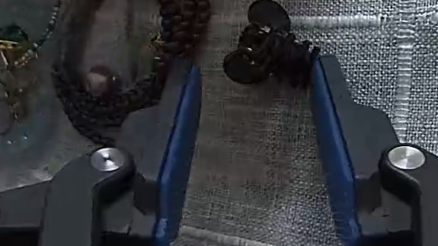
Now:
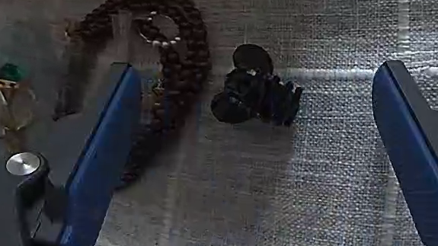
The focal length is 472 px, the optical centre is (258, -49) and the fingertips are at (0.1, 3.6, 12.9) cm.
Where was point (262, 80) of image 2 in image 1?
[276, 37]
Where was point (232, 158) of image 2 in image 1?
[237, 113]
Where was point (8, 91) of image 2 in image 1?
[10, 53]
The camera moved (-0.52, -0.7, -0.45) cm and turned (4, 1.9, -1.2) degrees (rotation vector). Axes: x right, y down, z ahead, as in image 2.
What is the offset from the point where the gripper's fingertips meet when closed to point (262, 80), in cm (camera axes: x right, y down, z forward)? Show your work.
Same point in image 1: (276, 37)
Lens distortion: small
Corrected for the turn = (276, 37) rotated by (-4, -1.9, 1.2) degrees = (258, 72)
Disparity in y = 72 - 80 = -8 px, too small to triangulate
Estimated depth: about 13.3 cm
Right of the camera = (x - centre x) * depth / focal length = (262 - 258) * 13.3 / 472 = 0.1 cm
Down from the camera = (y - centre y) * depth / focal length = (80 - (-49)) * 13.3 / 472 = 3.6 cm
Offset = (right, down, depth) - fingertips = (0.1, 3.6, 13.3) - (0.1, 3.6, 12.9) = (0.0, 0.0, 0.4) cm
Between the fingers? yes
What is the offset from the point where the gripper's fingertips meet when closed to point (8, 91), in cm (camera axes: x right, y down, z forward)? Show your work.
Same point in image 1: (10, 53)
Lens distortion: too large to triangulate
Estimated depth: about 17.1 cm
Right of the camera: about -10.5 cm
Down from the camera: about 5.9 cm
Offset = (right, down, depth) - fingertips = (-10.5, 5.9, 17.1) - (0.1, 3.6, 12.9) = (-10.6, 2.3, 4.2) cm
Between the fingers? no
